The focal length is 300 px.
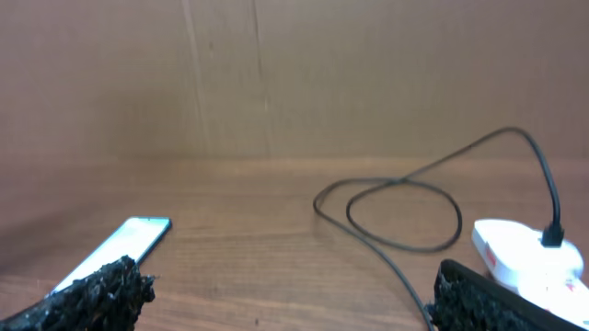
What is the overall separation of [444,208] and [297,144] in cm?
31.2

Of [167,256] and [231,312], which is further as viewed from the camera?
[167,256]

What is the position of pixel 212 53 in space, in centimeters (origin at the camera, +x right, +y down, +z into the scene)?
(-15.9, -22.0, 59.4)

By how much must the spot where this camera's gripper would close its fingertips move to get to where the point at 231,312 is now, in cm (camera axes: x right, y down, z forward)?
(-6.1, 11.6, 20.8)

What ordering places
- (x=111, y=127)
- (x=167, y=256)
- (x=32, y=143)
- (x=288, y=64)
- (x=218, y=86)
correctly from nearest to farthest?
(x=167, y=256) → (x=288, y=64) → (x=218, y=86) → (x=111, y=127) → (x=32, y=143)

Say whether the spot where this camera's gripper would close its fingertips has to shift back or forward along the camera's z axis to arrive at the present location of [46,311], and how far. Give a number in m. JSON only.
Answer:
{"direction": "back", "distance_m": 0.036}

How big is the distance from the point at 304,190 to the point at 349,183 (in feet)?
0.263

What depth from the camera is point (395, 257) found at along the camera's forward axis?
35.1 cm

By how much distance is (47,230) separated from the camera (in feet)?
1.538

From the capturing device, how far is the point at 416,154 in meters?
0.600

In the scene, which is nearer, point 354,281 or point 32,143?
point 354,281

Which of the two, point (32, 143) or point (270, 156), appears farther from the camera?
point (32, 143)

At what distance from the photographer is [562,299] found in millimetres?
250

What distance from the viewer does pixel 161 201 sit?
520 millimetres

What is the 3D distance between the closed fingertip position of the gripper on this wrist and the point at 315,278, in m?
0.258

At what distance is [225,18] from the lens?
1.849ft

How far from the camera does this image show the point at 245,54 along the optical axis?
58.4cm

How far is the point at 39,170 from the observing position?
70.5 centimetres

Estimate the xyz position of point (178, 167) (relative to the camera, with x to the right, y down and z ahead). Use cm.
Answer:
(-24.7, 0.8, 64.8)

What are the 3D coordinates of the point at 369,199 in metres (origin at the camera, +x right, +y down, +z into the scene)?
(0.122, 0.057, 0.469)

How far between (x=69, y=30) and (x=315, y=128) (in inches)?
22.08

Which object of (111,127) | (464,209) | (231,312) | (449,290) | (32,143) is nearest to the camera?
(449,290)

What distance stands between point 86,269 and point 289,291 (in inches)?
10.00

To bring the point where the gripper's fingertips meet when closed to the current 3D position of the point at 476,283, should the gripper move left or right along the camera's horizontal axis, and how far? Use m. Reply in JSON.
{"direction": "right", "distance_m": 0.047}

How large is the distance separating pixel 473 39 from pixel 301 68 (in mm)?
301

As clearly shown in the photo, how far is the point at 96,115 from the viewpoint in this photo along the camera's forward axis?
2.294ft

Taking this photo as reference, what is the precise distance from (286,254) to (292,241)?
0.97 inches
